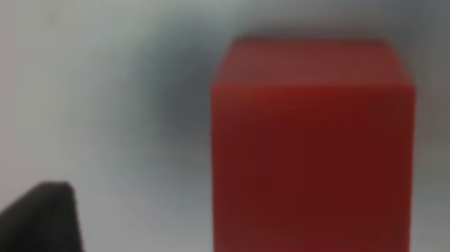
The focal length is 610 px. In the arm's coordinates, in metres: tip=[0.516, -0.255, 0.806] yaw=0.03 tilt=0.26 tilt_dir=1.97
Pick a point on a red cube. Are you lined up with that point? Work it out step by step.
Red cube: at (311, 151)
Spot straight below the gripper: (290, 196)
Gap right in the image: about 0.004 m
Gap up in the image: about 0.010 m
Image right, in the arm's axes = (cos(yaw), sin(yaw)) = (cos(0.03), sin(0.03)) = (1.000, 0.030)
Image up, in the arm's axes = (-sin(yaw), cos(yaw)) = (-0.030, 1.000)
Move = gap right * image right + gap up * image up = 0.004 * (1.000, 0.030) + 0.010 * (-0.030, 1.000) = (0.004, 0.010) m
Goal = tip + move = (0.516, -0.255) + (0.004, 0.010) = (0.520, -0.245) m
Distance to move = sqrt(0.004^2 + 0.010^2) = 0.011 m
Lined up (within 0.02 m)? 0.011 < 0.02, so yes
